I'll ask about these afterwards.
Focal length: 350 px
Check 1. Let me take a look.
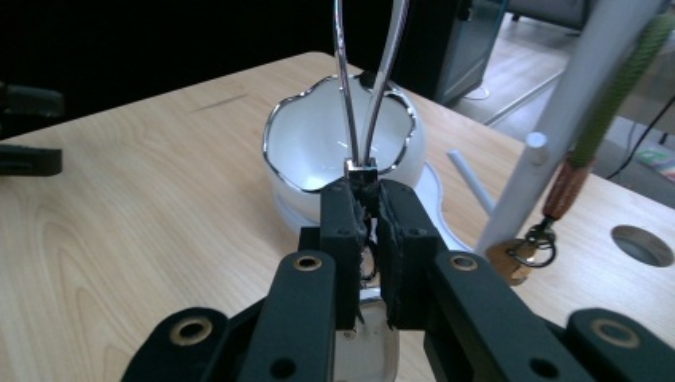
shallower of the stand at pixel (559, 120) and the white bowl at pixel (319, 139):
the stand
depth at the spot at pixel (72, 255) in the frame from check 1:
279 mm
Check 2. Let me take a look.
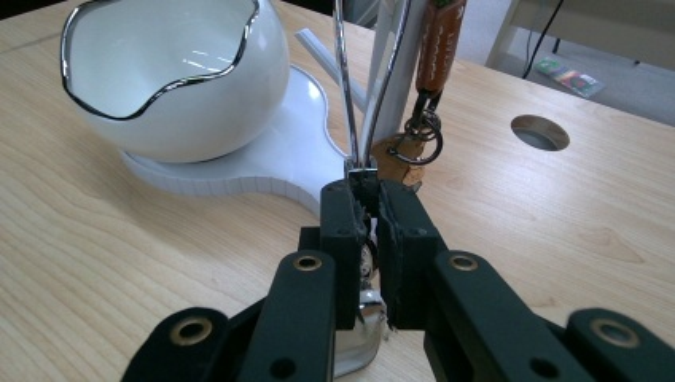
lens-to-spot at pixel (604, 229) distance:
236 mm
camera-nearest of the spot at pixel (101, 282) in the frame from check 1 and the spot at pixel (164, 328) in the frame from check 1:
the spot at pixel (164, 328) in the frame from check 1
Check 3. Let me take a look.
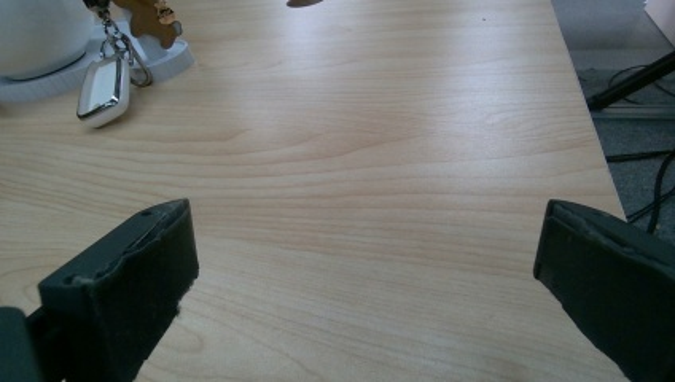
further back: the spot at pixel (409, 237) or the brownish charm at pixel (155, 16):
the brownish charm at pixel (155, 16)
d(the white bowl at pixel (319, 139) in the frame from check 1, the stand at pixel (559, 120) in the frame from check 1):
214 mm
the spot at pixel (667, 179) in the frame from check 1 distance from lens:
1479 mm
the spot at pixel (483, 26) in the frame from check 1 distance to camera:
1576 mm
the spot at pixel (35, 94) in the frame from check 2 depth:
298 mm
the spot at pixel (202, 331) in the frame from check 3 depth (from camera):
132 mm
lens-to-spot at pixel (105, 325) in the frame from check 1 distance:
238 mm
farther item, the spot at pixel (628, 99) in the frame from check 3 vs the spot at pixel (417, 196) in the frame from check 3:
the spot at pixel (628, 99) in the frame from check 3
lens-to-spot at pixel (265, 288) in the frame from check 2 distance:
194 mm
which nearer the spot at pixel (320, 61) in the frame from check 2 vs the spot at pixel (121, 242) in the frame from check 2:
the spot at pixel (320, 61) in the frame from check 2
